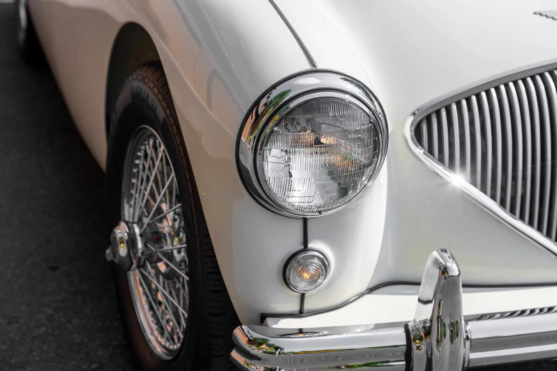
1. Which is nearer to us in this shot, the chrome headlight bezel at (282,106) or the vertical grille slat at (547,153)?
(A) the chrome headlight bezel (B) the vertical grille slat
(A) the chrome headlight bezel
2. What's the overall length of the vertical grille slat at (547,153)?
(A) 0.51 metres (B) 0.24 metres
(B) 0.24 metres
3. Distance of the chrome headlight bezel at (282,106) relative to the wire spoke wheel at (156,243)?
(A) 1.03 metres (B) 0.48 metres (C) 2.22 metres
(B) 0.48 metres
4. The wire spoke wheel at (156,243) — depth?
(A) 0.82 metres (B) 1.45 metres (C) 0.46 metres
(B) 1.45 metres
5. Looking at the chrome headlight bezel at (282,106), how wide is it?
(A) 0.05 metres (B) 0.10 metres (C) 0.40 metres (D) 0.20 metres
(D) 0.20 metres
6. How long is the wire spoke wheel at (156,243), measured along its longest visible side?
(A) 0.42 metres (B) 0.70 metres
(A) 0.42 metres
